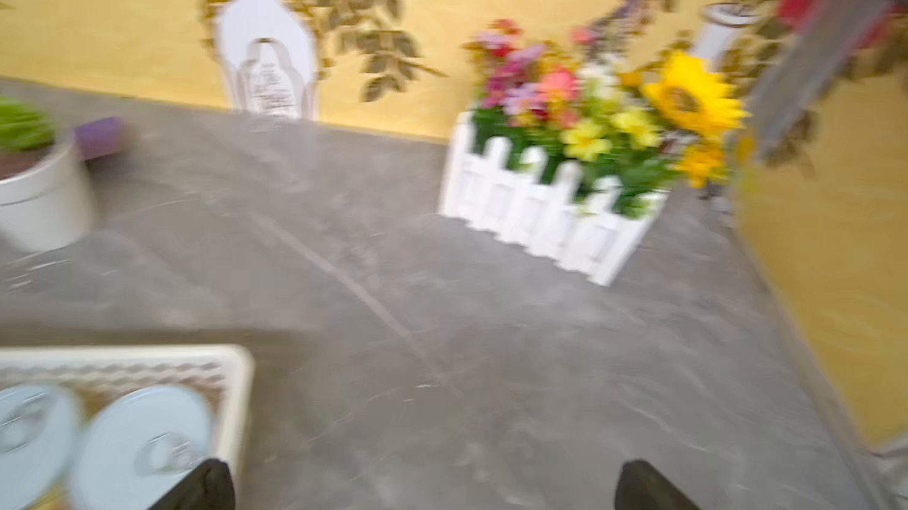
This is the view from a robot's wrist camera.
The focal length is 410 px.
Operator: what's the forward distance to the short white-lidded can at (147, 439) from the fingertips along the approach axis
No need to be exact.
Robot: 0.11 m.
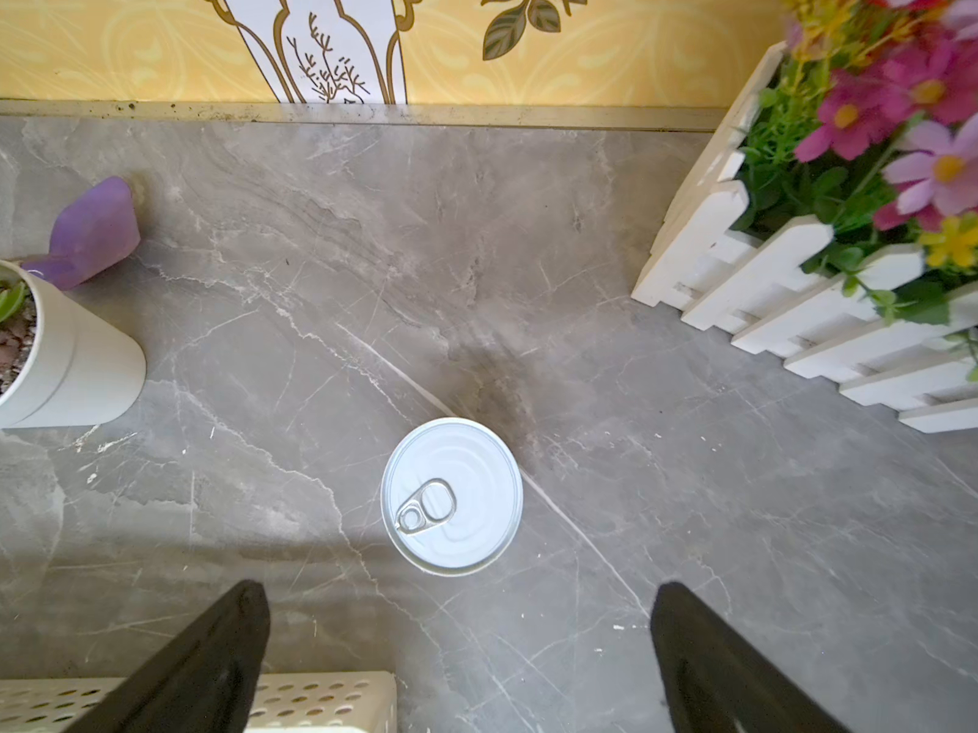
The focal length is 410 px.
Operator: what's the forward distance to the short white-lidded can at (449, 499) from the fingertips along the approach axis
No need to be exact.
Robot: 0.11 m.
